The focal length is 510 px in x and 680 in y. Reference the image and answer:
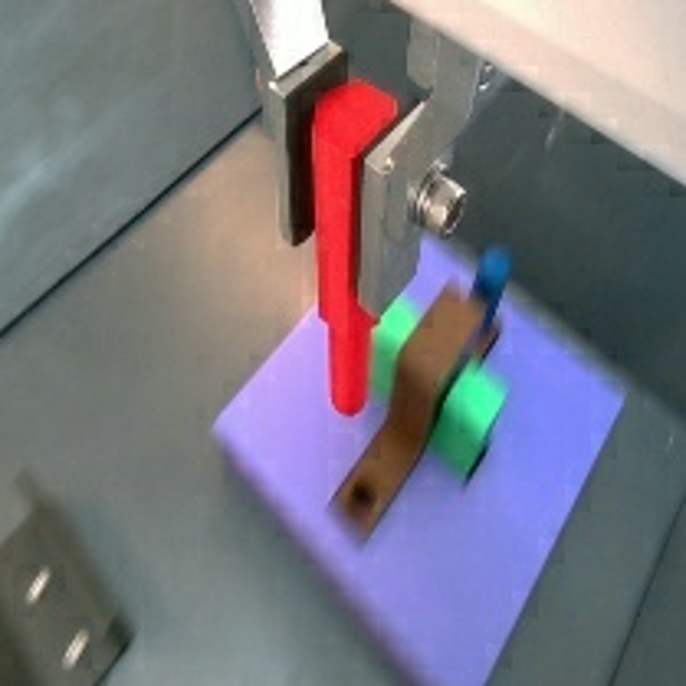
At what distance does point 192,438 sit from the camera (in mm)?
442

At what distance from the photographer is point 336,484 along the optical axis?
1.222ft

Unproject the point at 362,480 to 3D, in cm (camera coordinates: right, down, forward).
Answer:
(1.4, 7.4, 36.6)

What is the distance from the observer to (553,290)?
1.637 feet

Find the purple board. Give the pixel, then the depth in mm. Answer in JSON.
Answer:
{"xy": [434, 543], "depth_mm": 357}

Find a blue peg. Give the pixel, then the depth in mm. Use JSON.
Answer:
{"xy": [493, 274], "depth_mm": 378}

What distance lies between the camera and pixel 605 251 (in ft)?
1.470

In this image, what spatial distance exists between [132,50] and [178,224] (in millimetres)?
150

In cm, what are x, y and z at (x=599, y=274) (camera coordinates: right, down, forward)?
(22.6, -4.6, 46.1)

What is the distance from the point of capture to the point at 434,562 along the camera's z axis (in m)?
0.351

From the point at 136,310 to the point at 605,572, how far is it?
45.1 centimetres

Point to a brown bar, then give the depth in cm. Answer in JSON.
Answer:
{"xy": [405, 438], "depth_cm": 37.7}

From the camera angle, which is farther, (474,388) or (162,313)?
(162,313)

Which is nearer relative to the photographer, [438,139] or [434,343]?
[438,139]

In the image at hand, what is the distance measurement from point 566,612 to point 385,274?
13.80 inches

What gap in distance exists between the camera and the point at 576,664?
1.241ft

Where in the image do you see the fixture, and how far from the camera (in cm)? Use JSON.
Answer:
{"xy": [34, 618], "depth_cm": 36.7}

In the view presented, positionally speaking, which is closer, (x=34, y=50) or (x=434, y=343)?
(x=434, y=343)

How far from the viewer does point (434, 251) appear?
474 mm

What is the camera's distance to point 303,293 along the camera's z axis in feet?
1.689

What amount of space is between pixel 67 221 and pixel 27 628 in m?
0.296
